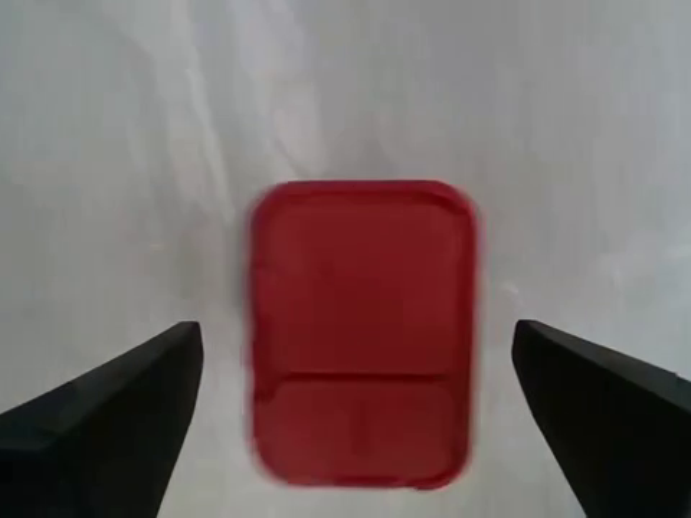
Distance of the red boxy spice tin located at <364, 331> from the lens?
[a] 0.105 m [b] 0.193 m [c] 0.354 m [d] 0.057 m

a

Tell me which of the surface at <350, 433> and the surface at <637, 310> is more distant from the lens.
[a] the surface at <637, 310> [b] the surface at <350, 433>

a

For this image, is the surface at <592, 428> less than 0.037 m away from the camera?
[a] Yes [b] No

b

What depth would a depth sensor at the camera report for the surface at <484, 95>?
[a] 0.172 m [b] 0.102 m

a

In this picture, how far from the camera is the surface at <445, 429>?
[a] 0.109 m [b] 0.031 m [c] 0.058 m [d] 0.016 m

a

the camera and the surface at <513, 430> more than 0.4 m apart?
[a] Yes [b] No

b

